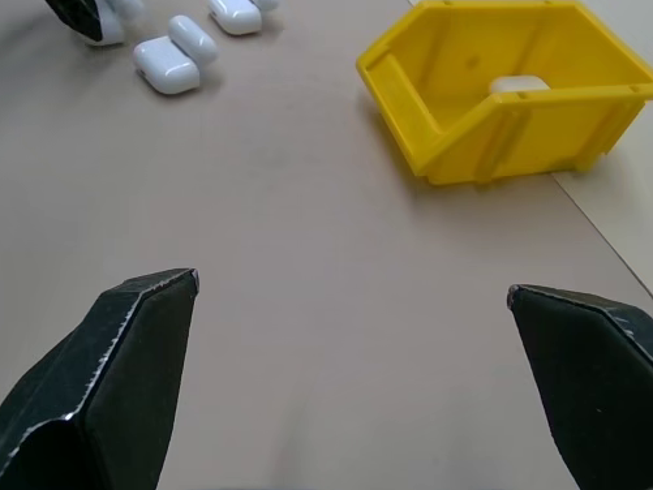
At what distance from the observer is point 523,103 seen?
28.7 cm

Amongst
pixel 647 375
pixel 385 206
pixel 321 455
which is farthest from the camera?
pixel 385 206

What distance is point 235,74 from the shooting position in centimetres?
37.6

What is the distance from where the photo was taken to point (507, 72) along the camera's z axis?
40.4 cm

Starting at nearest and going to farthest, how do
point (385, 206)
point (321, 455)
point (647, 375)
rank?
point (647, 375), point (321, 455), point (385, 206)

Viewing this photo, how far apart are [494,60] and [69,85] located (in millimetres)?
305

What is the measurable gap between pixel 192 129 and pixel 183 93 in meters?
0.039

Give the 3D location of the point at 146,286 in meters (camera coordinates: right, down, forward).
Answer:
(-0.029, 0.007, 0.082)

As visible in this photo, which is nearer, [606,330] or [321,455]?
[606,330]

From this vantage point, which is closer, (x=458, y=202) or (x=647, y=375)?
(x=647, y=375)

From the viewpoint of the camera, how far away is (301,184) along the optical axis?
0.316 metres

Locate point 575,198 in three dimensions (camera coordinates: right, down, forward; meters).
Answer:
(0.168, -0.031, 0.347)

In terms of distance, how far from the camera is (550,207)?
33.8cm

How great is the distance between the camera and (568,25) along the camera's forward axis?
15.00 inches

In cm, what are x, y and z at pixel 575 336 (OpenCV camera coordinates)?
(3.8, 1.4, 7.9)

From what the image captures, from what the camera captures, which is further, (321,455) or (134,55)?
(134,55)

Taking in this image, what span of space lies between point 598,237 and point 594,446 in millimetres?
290

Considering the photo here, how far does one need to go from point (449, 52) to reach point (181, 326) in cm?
33.8

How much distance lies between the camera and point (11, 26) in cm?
37.3

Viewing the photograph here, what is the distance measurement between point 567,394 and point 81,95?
348 millimetres

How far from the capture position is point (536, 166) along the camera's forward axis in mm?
347

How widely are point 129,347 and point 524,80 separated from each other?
0.396 metres

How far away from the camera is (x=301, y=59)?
402 millimetres
